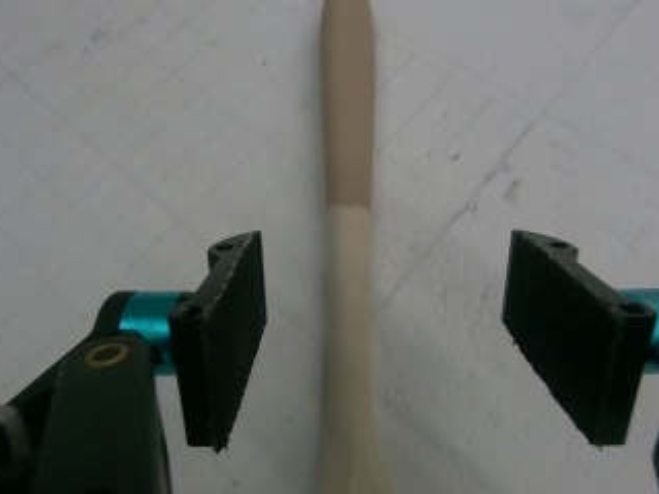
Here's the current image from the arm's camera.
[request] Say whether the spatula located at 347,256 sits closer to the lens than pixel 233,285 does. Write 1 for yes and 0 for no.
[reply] 0
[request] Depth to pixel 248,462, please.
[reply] The depth of pixel 248,462 is 13.4cm.
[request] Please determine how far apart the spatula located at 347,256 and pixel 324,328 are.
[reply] The estimated distance from pixel 324,328 to the spatula located at 347,256 is 2.6cm.
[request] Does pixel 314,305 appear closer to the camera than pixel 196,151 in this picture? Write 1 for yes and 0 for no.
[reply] 1
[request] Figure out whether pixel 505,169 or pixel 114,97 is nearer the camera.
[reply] Between pixel 114,97 and pixel 505,169, the one more in the foreground is pixel 505,169.
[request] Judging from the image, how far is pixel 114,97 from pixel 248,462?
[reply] A string stretched from pixel 114,97 to pixel 248,462 would measure 15.9cm.
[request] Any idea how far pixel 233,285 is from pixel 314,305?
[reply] The straight-line distance between pixel 233,285 and pixel 314,305 is 7.4cm.
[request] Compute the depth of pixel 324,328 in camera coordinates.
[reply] The distance between the lens and pixel 324,328 is 14.9cm.
